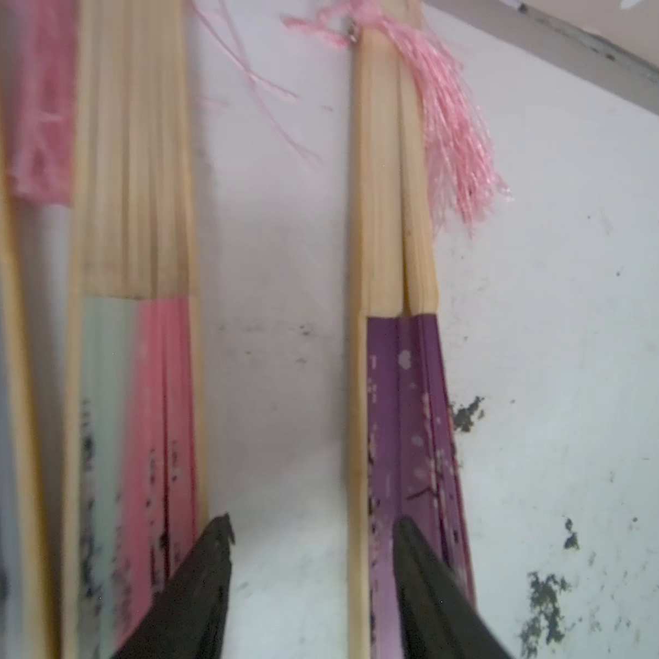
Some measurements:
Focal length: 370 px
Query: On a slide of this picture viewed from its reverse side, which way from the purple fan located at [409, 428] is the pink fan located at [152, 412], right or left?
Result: right
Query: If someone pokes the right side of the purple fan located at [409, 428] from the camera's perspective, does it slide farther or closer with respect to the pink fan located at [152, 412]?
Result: closer
